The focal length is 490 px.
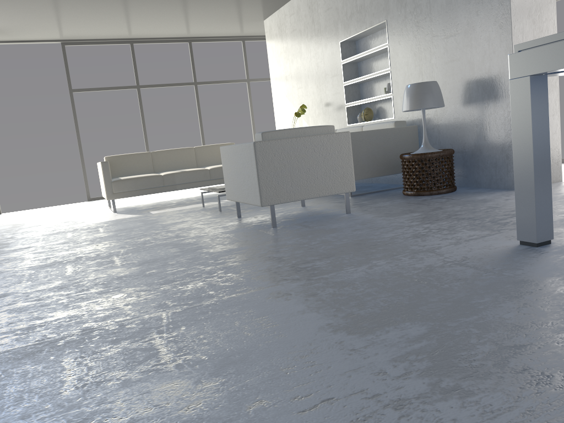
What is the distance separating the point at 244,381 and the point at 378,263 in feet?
3.54

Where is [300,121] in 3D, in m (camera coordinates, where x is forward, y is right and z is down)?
(7.07, 0.27, -1.30)

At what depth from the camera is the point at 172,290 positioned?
81.2 inches

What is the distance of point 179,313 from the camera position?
1750 millimetres

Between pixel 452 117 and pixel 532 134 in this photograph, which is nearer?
pixel 532 134

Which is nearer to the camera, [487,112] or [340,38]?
[487,112]

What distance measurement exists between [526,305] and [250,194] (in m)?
2.23

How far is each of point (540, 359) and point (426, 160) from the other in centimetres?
303

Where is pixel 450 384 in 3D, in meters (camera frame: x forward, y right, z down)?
(1.06, 0.37, 0.38)

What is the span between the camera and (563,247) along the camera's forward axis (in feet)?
6.68

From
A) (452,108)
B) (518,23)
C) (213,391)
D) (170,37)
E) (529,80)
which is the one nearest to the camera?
(213,391)

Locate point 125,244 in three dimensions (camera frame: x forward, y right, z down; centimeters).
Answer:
(336, -107, 23)

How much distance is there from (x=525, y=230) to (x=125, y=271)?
1.92 metres

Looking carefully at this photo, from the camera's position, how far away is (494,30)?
3.76m

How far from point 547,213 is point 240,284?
1341 millimetres

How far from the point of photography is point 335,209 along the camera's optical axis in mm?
3860

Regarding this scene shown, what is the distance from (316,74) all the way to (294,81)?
0.66 m

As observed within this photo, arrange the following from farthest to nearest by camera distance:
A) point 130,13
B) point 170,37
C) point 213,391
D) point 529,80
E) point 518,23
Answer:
point 170,37
point 130,13
point 518,23
point 529,80
point 213,391

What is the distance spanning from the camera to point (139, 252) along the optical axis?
9.85 ft

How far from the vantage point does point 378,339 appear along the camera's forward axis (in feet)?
4.40

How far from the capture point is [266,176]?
3275 millimetres

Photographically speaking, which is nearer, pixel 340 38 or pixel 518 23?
pixel 518 23

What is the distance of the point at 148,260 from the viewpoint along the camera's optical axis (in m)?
2.73
